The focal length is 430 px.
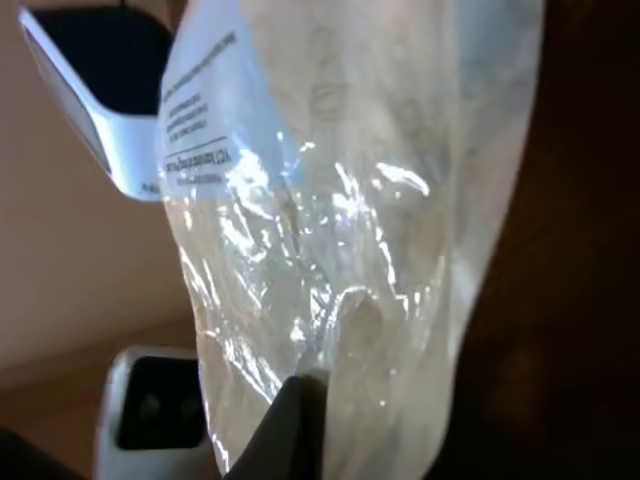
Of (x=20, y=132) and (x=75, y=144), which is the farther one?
(x=75, y=144)

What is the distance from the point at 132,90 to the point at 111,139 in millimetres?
31

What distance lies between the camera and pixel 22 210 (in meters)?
0.512

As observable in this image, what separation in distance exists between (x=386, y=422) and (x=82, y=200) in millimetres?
560

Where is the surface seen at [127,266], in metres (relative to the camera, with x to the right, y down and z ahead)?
(-0.315, 0.043, 0.716)

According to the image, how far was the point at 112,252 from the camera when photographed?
0.662 metres

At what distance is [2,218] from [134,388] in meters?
0.441

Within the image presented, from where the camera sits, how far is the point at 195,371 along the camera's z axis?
0.204m

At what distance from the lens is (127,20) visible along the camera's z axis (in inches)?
10.79

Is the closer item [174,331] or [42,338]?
[42,338]

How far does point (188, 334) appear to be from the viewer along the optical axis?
1020mm

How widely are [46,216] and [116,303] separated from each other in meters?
0.325

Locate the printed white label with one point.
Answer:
(199,114)

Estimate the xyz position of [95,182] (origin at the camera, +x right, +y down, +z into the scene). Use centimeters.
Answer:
(-26.3, -6.8, 51.3)

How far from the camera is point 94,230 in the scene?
598 millimetres

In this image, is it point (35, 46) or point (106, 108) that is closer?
point (106, 108)

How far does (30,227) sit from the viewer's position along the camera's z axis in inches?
21.44

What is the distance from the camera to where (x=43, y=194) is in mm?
501
